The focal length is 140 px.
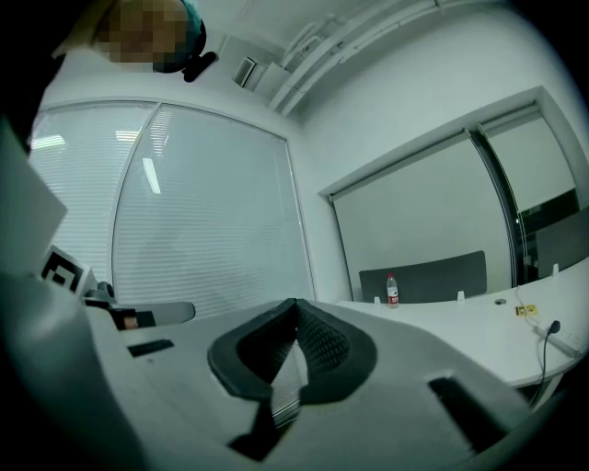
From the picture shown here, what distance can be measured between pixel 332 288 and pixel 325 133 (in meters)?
1.494

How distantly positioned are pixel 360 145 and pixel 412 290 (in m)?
1.109

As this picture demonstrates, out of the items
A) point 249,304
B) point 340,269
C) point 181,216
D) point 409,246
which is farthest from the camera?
point 340,269

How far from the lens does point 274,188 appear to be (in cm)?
103.6

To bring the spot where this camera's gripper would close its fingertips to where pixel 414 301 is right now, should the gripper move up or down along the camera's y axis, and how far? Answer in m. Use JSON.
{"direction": "down", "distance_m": 0.364}

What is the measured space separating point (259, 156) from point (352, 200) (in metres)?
0.885

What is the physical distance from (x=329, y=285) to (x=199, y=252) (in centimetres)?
95.7

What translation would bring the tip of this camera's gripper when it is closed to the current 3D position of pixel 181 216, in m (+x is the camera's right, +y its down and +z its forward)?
(-0.588, -0.138, 0.496)

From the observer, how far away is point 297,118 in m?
1.537

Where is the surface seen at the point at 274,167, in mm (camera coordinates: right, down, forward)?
(-177, -545, 1092)

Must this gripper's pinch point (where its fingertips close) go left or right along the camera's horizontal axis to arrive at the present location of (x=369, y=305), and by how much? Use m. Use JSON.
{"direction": "right", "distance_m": 0.529}

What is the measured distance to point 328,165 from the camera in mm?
1216

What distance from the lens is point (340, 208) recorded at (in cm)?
128.6

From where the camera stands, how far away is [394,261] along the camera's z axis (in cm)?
90.7

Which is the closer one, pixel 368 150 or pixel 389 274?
pixel 389 274

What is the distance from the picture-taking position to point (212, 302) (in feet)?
1.955

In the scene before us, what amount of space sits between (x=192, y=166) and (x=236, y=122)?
2.038 ft

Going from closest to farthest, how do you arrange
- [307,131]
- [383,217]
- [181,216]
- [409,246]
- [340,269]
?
1. [181,216]
2. [409,246]
3. [383,217]
4. [340,269]
5. [307,131]

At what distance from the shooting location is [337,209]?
131.9 cm

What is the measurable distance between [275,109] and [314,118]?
47.0 cm

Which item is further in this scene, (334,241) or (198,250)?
(334,241)

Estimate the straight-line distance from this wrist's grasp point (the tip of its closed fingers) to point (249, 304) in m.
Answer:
0.742

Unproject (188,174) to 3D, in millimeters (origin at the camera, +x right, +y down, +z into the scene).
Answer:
(-633, -345, 660)

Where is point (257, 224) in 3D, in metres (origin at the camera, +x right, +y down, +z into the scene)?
(-0.249, -0.057, 0.871)

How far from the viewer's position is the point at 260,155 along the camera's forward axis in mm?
1036

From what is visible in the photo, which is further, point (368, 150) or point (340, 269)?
point (340, 269)

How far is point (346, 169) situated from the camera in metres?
1.066
